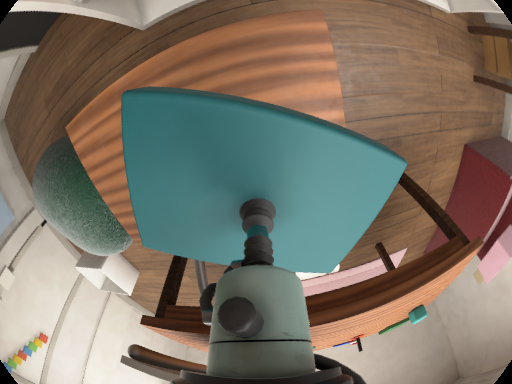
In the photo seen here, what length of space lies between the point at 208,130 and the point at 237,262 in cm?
7.1

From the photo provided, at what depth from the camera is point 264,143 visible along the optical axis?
0.098 meters

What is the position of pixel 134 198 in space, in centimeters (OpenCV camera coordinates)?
(-9.1, 0.5, 11.7)

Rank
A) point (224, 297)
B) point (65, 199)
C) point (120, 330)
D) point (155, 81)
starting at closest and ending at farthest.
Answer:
1. point (224, 297)
2. point (155, 81)
3. point (65, 199)
4. point (120, 330)

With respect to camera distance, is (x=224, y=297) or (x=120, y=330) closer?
(x=224, y=297)

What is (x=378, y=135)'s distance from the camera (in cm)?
89.0

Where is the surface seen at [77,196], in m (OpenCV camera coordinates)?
(-0.800, 0.020, 0.551)

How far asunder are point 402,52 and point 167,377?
5.299 feet

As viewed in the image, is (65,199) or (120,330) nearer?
(65,199)

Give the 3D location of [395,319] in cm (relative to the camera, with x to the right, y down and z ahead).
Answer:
(82.2, 75.2, 67.7)

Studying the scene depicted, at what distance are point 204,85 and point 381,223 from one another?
159.1 cm

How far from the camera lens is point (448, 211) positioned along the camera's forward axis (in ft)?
3.907

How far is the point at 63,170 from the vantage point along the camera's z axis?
1.642 feet

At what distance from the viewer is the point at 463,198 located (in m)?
0.952

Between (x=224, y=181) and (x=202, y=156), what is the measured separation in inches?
0.80

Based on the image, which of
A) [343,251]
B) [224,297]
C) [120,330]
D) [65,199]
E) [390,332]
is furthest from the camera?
[390,332]

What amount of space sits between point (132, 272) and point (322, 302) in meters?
1.997

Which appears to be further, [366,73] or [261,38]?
[366,73]

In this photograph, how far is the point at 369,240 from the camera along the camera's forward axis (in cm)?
140.7

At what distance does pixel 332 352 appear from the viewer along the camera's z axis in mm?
2473

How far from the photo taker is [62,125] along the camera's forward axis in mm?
760

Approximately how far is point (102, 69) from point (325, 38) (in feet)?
3.795

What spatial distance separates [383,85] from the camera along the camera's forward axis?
72.3 centimetres
